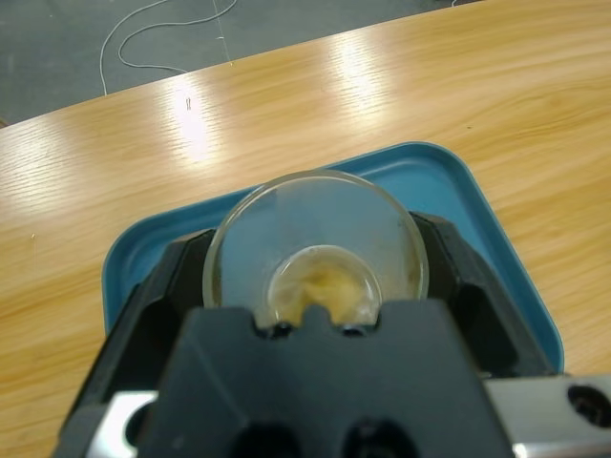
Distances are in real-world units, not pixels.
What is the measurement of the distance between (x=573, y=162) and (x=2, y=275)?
40.1 centimetres

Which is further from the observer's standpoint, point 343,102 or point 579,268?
point 343,102

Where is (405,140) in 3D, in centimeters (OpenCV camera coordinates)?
(6.7, -7.7, 20.4)

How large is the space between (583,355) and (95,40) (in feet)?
6.684

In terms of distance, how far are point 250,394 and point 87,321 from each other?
18.6cm

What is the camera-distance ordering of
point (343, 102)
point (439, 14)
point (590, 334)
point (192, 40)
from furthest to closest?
point (192, 40)
point (439, 14)
point (343, 102)
point (590, 334)

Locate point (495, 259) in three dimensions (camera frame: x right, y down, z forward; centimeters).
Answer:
(11.1, 0.7, 17.2)

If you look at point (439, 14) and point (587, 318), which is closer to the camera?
point (587, 318)

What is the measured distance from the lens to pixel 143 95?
229 millimetres

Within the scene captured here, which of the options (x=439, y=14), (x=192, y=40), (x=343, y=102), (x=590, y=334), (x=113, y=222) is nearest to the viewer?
(x=590, y=334)

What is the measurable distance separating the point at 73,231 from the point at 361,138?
8.37 inches

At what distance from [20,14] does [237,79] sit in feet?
7.893

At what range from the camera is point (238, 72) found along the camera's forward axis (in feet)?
0.759

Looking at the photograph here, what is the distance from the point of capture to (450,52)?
22.8 centimetres

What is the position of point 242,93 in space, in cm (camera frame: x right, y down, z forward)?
(-5.5, -12.2, 22.5)

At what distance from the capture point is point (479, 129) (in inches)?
8.03

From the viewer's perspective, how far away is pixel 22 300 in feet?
0.597

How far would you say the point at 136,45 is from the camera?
4.372ft

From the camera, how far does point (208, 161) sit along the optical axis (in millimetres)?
207

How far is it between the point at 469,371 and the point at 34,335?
24.1cm

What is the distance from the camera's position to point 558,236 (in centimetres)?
17.7

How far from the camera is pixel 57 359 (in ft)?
0.556

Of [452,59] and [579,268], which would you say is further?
[452,59]
